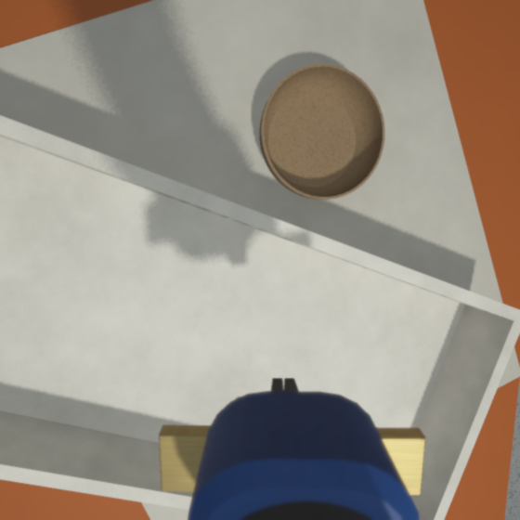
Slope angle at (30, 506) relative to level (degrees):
0
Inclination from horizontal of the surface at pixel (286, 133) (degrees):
0
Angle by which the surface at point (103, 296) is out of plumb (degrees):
90
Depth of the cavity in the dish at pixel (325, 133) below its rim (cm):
2.4
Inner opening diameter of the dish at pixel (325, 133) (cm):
8.3
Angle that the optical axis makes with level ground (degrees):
76
